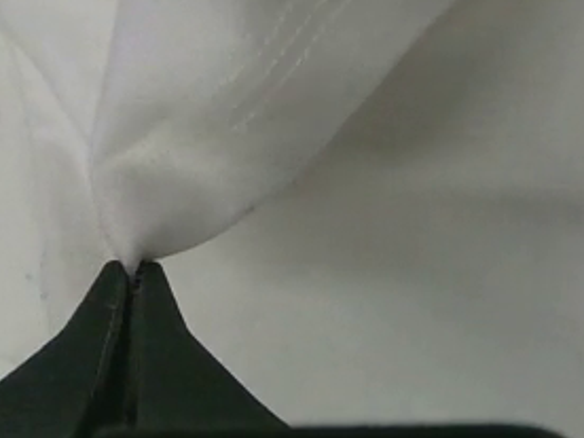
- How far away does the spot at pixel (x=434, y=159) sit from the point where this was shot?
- 17.2 centimetres.
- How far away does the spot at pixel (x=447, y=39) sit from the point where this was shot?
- 16.1 centimetres.
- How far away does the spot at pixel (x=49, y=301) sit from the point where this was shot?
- 24.2 centimetres.
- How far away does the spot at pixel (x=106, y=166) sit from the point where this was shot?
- 15.2 centimetres.
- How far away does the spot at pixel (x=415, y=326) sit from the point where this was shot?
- 18.9 centimetres.
